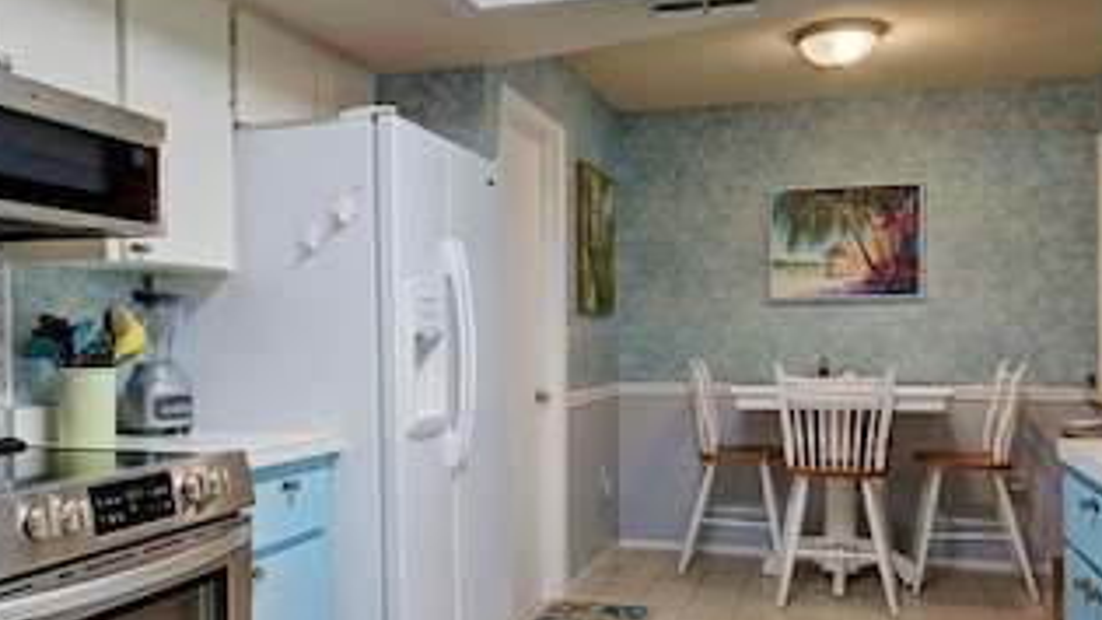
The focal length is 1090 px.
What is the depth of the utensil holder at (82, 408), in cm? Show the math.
Edges: (85, 367), (85, 449)
True size ≈ 19.0 cm
Size in the image = 449 − 367 = 82 px
Depth = focal length × true size / size in the image = 1090 × 19.0 / 82 = 252.6 cm
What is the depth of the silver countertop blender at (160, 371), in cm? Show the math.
Edges: (156, 288), (156, 436)
True size ≈ 36.9 cm
Size in the image = 436 − 288 = 148 px
Depth = focal length × true size / size in the image = 1090 × 36.9 / 148 = 271.8 cm
